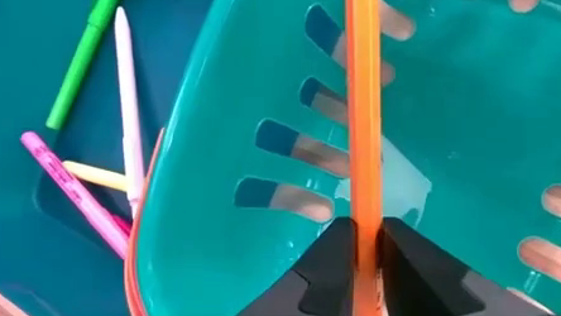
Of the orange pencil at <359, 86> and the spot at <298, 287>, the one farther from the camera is the orange pencil at <359, 86>.
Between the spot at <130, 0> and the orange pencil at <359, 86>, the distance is 24.9 cm.
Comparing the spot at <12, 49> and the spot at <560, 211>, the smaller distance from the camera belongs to the spot at <560, 211>.
